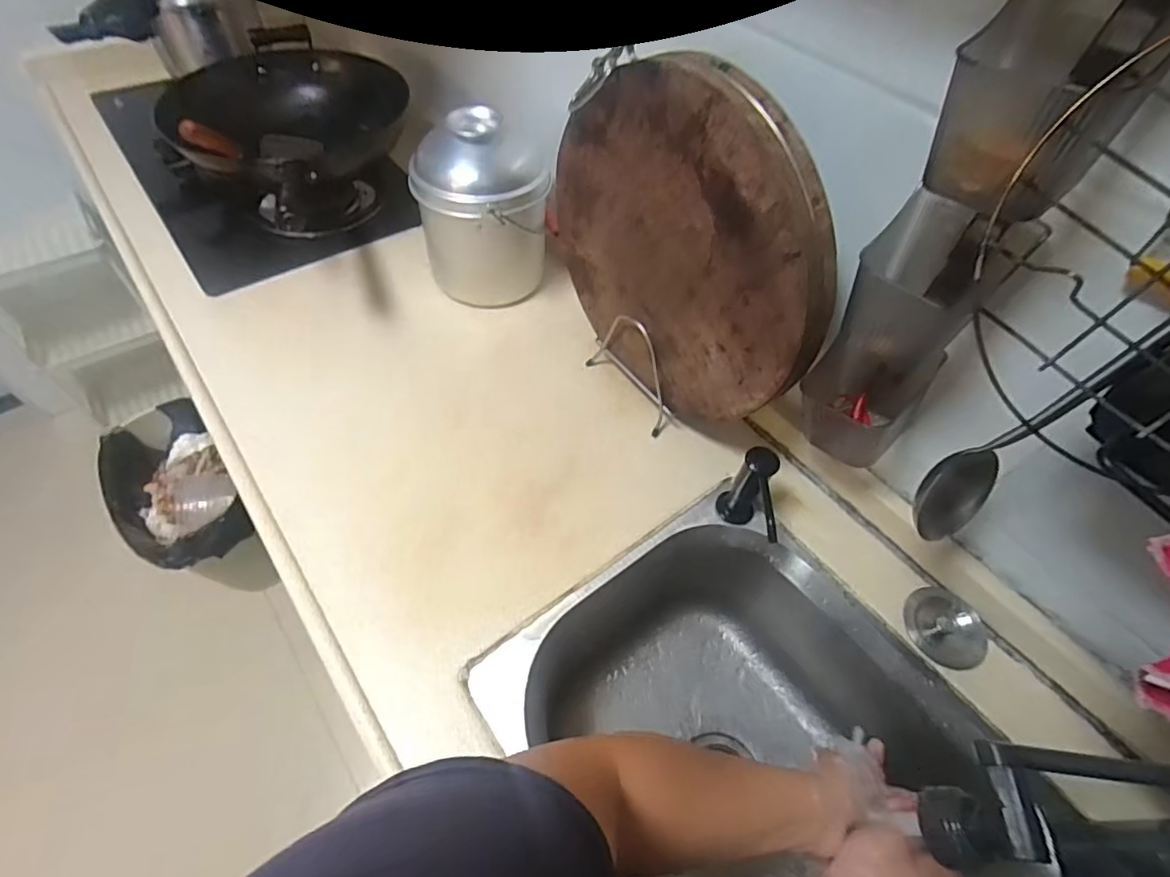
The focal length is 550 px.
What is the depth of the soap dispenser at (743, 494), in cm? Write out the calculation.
Opposite edges: (770, 449), (768, 540)
Physical size ≈ 10.2 cm
Apparent size = sqrt((770 - 768)^2 + (540 - 449)^2) = 91 px
Distance from the camera = focal length * physical size / apparent size = 550 * 10.2 / 91 = 61.6 cm
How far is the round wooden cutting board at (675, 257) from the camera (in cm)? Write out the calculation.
Opposite edges: (692, 49), (692, 417)
Physical size ≈ 40.1 cm
Apparent size = 417 - 49 = 368 px
Distance from the camera = focal length * physical size / apparent size = 550 * 40.1 / 368 = 59.9 cm
